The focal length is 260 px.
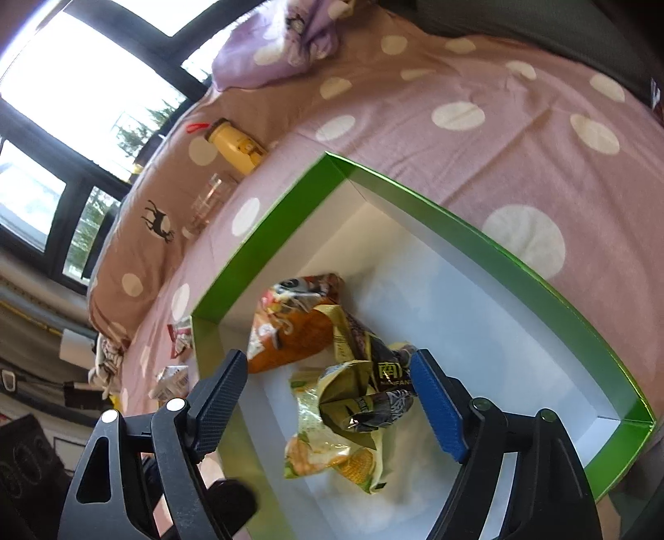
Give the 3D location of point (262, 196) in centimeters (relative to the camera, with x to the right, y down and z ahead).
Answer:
(-10.5, -13.6, 37.1)

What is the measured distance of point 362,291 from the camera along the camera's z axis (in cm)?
20.4

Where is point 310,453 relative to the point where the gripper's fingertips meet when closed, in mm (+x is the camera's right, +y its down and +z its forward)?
(-14, 72, 10)

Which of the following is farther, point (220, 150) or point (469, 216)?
point (220, 150)

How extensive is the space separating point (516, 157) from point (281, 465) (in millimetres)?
334

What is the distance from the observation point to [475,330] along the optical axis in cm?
14.2

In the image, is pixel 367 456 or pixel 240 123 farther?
pixel 240 123

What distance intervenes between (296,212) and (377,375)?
154 millimetres

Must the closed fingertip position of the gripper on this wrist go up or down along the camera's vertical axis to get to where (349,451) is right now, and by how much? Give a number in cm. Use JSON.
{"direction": "down", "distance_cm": 6.5}

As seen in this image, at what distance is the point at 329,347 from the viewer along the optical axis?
0.647ft

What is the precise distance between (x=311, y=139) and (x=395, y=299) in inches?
12.25

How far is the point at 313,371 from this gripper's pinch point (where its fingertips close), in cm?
7.5

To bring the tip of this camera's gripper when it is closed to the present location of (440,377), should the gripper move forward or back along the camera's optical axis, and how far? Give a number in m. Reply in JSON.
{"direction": "back", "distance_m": 0.043}

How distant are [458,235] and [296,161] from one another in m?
0.312

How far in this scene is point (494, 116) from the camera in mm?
199

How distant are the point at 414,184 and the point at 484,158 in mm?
77

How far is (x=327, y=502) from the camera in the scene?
14.4 centimetres

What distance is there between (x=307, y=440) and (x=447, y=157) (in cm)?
27.0

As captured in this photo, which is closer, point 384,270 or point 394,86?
point 384,270

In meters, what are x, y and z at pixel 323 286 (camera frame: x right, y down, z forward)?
(-0.005, 0.002, 0.179)

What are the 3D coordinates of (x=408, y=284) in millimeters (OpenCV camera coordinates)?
(57, 0, 183)

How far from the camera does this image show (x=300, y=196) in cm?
20.8

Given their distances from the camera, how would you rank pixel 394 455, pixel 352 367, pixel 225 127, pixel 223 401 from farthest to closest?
pixel 225 127
pixel 394 455
pixel 352 367
pixel 223 401

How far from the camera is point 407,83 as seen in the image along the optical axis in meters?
0.307

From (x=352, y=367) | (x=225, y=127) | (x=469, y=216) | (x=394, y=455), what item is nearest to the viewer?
(x=352, y=367)

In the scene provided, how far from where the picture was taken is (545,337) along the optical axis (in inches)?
4.12

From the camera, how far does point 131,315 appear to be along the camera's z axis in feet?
1.884
